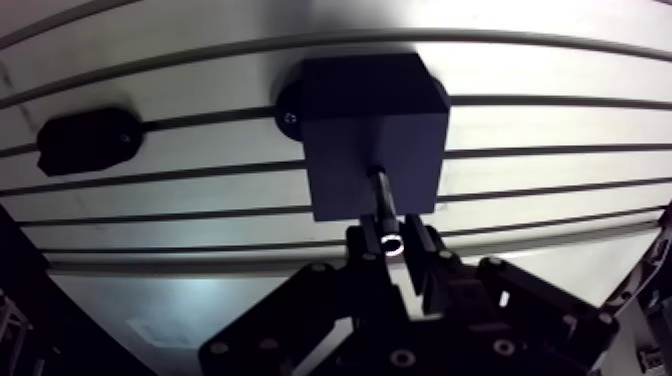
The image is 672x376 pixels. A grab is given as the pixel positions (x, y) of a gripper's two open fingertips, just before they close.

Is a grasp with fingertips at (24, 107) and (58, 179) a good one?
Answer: No

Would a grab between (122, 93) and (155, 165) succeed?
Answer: No

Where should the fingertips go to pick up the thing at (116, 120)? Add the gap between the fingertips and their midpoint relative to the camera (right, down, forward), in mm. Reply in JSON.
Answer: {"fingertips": [[64, 108], [96, 174]], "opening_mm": 67, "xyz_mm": [-192, -39, 261]}

